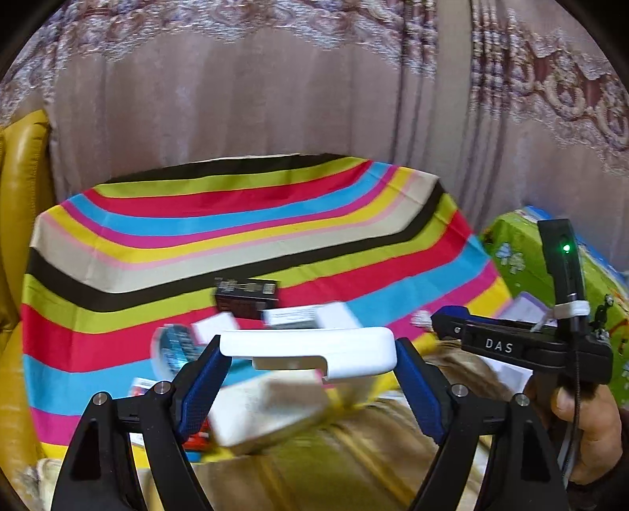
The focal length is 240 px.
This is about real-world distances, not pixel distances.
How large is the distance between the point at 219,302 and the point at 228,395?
5.77 inches

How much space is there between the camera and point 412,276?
1.365 feet

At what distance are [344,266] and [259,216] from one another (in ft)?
0.912

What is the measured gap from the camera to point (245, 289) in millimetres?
295

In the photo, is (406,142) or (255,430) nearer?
(255,430)

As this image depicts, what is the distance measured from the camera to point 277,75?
0.517 metres

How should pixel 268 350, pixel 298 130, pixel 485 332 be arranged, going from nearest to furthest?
pixel 268 350, pixel 485 332, pixel 298 130

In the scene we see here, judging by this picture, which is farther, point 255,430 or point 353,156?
point 353,156

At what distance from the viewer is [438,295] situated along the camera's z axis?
37.5 cm

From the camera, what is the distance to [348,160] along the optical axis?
0.736 m

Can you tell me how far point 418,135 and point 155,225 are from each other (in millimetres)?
847

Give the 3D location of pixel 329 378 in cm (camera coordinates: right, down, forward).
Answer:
(0.6, 5.0, 9.0)

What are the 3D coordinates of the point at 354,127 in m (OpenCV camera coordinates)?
(0.126, -0.405, 0.685)

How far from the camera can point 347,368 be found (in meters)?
0.091

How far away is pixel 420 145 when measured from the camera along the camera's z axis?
0.745 metres

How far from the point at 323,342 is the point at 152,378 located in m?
0.238

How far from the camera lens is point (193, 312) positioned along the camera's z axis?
30.2cm

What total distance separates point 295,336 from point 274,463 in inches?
4.75

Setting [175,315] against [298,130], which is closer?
[175,315]

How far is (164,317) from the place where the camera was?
0.941ft

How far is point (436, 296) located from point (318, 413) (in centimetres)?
29.9

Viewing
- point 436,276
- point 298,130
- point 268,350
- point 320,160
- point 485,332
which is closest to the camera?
point 268,350

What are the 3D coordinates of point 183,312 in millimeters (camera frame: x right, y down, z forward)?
(-184, 77, 301)
